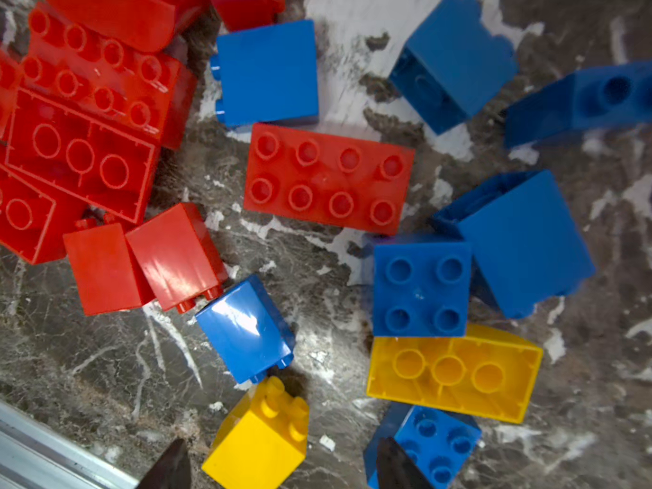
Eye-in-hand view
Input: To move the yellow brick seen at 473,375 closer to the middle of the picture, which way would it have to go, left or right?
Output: left
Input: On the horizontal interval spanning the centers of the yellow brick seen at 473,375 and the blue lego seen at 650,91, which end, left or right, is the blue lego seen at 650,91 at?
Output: right
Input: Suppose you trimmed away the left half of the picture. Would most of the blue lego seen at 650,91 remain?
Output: yes
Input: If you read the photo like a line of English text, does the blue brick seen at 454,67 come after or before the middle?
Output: after
